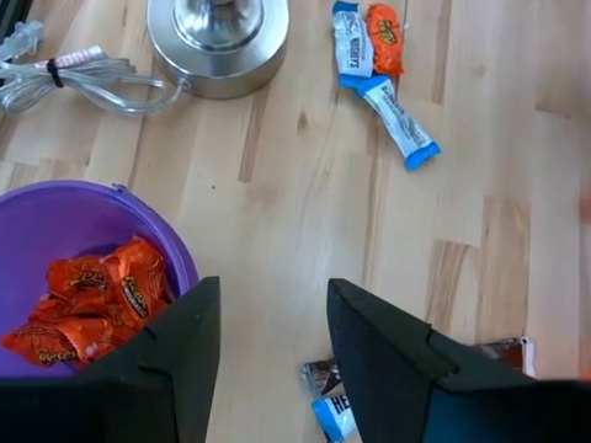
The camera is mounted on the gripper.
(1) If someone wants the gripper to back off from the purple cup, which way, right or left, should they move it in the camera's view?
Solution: right
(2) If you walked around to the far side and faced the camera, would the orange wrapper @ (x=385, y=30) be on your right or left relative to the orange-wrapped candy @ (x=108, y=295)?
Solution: left
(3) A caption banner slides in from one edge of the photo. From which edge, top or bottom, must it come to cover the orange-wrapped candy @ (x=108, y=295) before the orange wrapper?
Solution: bottom
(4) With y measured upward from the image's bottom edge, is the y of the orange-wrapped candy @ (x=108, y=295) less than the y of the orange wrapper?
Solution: yes
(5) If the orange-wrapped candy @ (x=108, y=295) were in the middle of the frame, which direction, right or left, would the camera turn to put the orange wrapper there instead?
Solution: right
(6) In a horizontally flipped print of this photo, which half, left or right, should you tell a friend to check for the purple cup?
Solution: right
